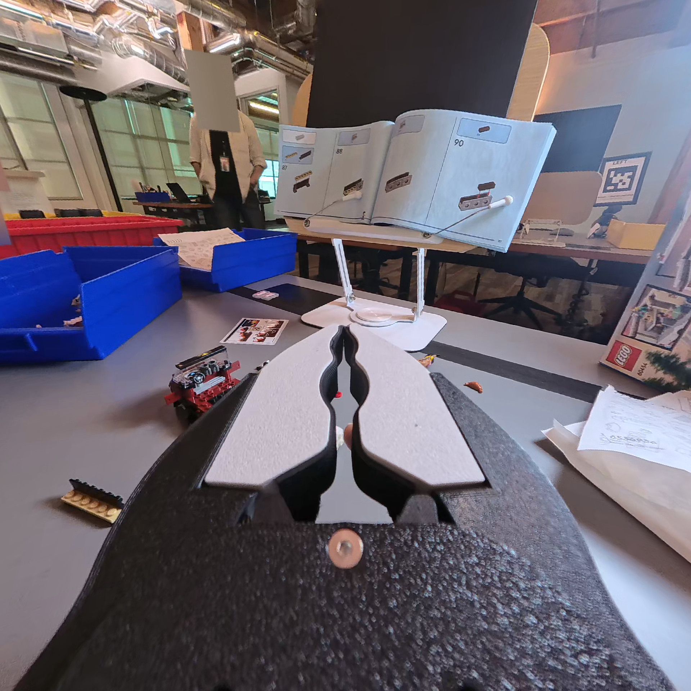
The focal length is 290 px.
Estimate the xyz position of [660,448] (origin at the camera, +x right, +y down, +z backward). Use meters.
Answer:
(0.215, 0.071, -0.198)

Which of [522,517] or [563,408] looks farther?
[563,408]

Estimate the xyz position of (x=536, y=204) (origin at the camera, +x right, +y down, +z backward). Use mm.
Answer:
(908, -667, -1377)

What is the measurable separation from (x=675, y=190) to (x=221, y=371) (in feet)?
12.783

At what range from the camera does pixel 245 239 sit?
88.7 cm

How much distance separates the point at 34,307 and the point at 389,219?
59.3 cm

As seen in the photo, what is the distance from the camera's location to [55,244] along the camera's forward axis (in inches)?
24.73

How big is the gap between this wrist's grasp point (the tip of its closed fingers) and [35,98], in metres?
8.038

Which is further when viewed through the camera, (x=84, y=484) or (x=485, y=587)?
(x=84, y=484)

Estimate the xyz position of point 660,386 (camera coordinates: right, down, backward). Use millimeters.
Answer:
(365, 48, -336)

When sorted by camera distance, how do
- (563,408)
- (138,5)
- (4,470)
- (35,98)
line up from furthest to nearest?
(35,98) > (138,5) > (563,408) > (4,470)

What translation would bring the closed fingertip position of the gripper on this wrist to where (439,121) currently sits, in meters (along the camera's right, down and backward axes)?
(0.106, -0.242, -0.181)

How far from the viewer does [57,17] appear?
3.615 metres

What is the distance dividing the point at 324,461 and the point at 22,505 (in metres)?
0.276

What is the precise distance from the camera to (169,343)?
0.428 m

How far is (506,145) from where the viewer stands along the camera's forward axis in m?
0.315

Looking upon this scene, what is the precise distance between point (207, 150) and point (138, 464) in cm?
320.9

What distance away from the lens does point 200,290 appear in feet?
2.169

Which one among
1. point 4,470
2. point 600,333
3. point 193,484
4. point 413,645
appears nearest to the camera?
point 413,645

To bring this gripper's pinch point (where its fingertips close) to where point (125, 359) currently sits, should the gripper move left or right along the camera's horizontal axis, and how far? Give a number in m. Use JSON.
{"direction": "left", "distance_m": 0.293}

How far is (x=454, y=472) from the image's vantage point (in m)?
0.066

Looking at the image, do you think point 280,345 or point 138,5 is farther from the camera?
point 138,5

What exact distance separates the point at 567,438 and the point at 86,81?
7777 mm

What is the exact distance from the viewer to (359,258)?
1944mm

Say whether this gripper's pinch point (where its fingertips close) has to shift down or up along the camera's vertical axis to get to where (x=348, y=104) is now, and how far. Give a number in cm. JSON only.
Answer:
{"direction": "up", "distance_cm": 32.9}

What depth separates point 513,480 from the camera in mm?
64

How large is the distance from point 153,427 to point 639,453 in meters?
0.387
